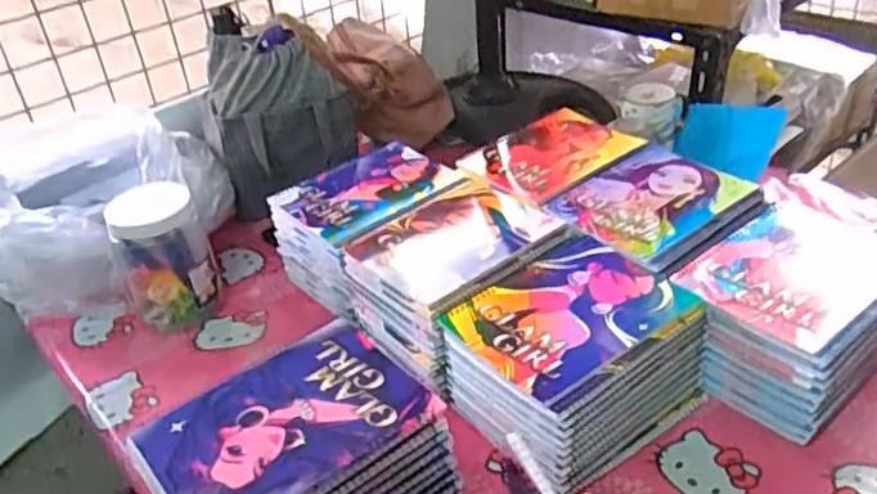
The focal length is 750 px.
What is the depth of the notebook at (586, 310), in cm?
69.7
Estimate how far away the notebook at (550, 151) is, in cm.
96.0
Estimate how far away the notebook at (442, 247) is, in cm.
82.1
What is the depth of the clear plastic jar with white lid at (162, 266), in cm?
89.9
